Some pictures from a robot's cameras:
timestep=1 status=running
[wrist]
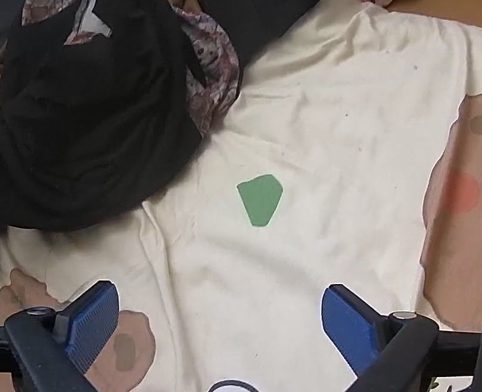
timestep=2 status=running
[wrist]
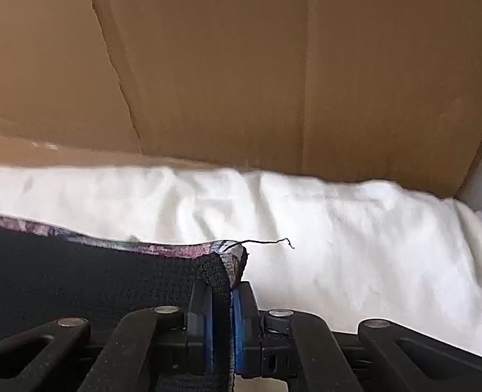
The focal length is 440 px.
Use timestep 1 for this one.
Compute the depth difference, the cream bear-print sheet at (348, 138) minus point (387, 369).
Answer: 12.8 in
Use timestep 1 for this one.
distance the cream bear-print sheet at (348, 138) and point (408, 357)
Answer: 13.3 in
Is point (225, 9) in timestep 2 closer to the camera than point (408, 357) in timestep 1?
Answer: Nope
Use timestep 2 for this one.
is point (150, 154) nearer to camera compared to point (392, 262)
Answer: Nope
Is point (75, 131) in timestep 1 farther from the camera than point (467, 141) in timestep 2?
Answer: Yep
